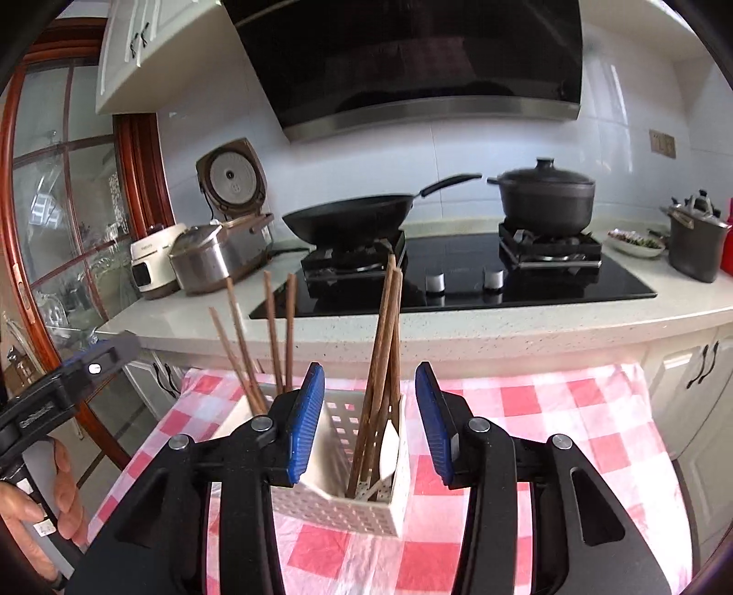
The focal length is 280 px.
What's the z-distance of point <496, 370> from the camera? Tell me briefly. 38.2 cm or so.
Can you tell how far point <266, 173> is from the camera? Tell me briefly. 90.1 cm, roughly.
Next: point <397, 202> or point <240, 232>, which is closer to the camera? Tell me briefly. Point <397, 202> is closest.
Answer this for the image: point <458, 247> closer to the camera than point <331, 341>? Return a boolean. False
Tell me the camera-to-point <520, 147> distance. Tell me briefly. 69.1 cm from the camera.
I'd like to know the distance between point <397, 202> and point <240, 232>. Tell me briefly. Roughly 46.2 cm.
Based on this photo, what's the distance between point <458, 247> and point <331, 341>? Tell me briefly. Around 43.9 cm.
